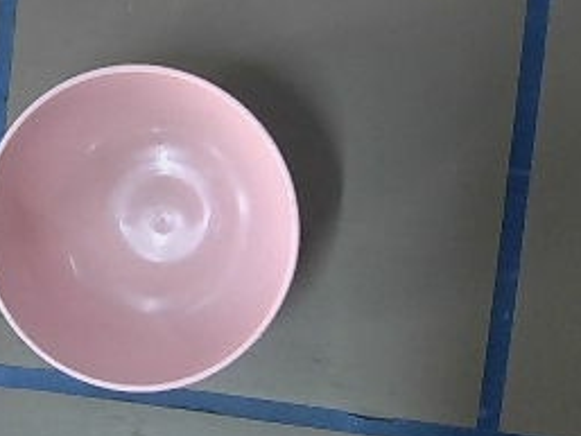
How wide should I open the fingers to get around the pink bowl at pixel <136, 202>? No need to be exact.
Approximately 13cm.

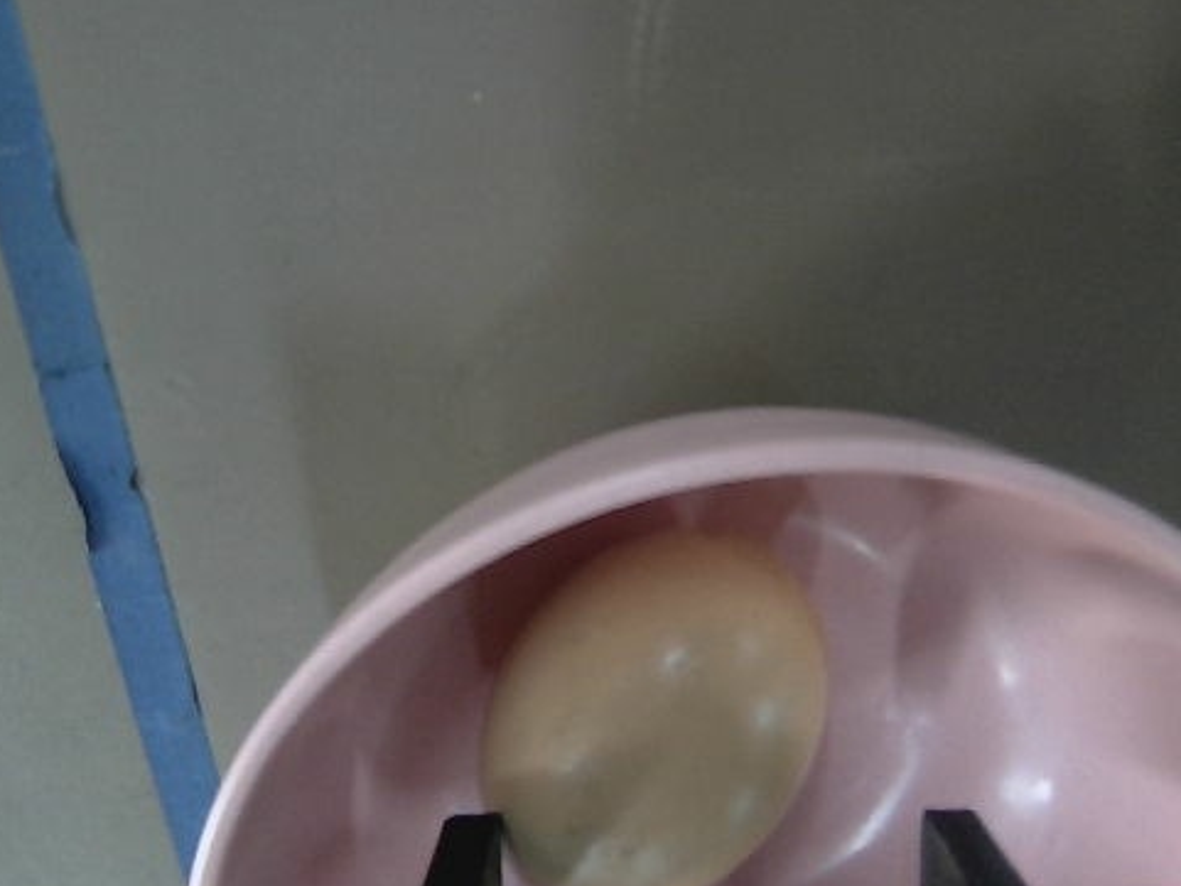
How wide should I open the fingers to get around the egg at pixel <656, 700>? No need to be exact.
Approximately 5cm.

